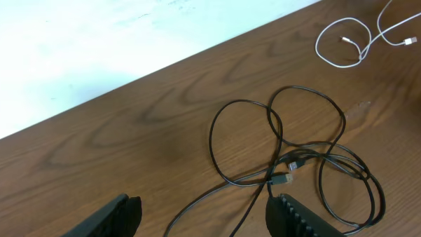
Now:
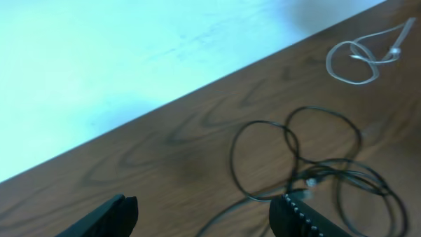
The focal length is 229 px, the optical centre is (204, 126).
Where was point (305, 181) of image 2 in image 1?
[287, 164]
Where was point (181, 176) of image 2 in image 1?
[154, 158]
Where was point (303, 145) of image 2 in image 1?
[286, 127]
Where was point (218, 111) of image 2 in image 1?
[197, 88]
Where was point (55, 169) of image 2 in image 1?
[9, 149]
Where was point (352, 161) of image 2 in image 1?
[335, 144]
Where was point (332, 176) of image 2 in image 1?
[314, 159]
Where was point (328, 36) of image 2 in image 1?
[316, 11]
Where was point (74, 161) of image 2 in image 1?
[32, 141]
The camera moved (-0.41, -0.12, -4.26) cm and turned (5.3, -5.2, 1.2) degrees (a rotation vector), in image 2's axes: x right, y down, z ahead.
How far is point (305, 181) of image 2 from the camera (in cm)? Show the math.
Same point in image 1: (287, 164)
Lens distortion: small
With the camera's turn undone = (287, 164) rotated by (-5.3, 5.2, -1.2) degrees = (314, 186)
Parallax in x = 314 - 305 = 9 px, too small to triangulate
Estimated depth ≈ 43.0 cm
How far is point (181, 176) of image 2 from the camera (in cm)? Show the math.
Same point in image 1: (154, 158)
Lens distortion: small
With the camera's turn undone = (154, 158) rotated by (-5.3, 5.2, -1.2) degrees = (176, 180)
Parallax in x = 176 - 181 = -5 px, too small to triangulate
Estimated depth ≈ 46.5 cm
